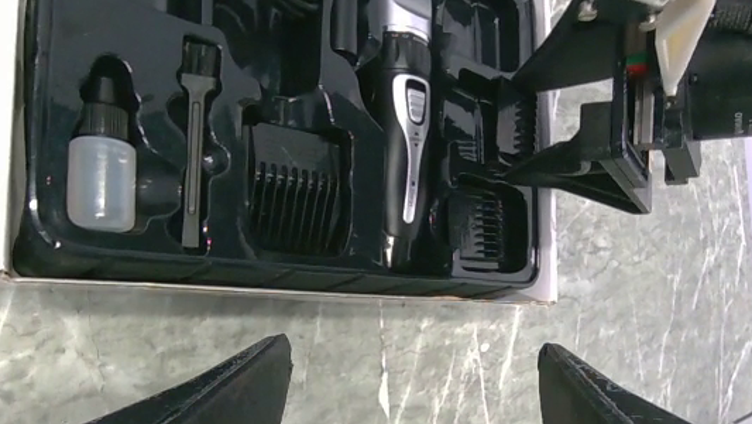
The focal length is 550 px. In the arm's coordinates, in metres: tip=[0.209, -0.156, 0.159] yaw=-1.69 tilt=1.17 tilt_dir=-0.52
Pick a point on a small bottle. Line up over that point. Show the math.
Small bottle: pixel (100, 154)
Going straight down, the gripper lands at: (211, 351)
Gap right in the image ≈ -0.062 m
Gap up in the image ≈ 0.066 m
Image right, in the arm's axes = (cos(yaw), sin(yaw)) = (cos(-1.69), sin(-1.69)) = (-0.119, -0.993)
Image up, in the arm's axes = (-sin(yaw), cos(yaw)) = (0.993, -0.119)
Move = gap right · image right + gap up · image up = -0.062 · (-0.119, -0.993) + 0.066 · (0.993, -0.119) = (0.073, 0.054) m
New position = tip + move = (0.209, -0.156) + (0.073, 0.054) = (0.282, -0.102) m
Length of the move = √(0.073² + 0.054²) = 0.091 m
Lined up already (within 0.02 m)? 0.091 ≥ 0.02, so no
